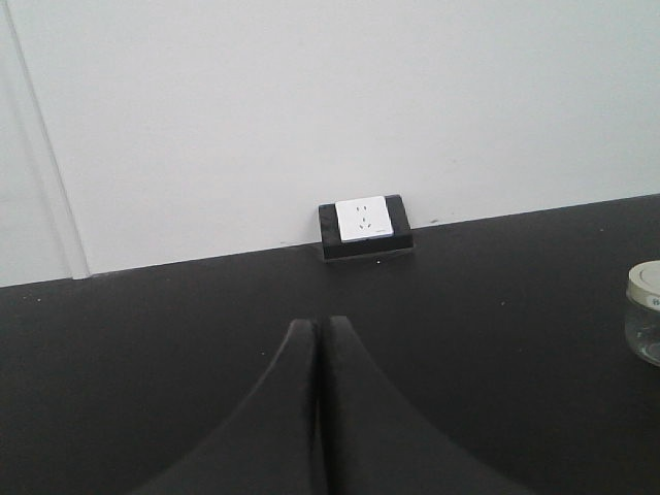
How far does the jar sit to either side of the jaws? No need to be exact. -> right 0.29 m
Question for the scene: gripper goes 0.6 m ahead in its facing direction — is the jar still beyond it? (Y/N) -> N
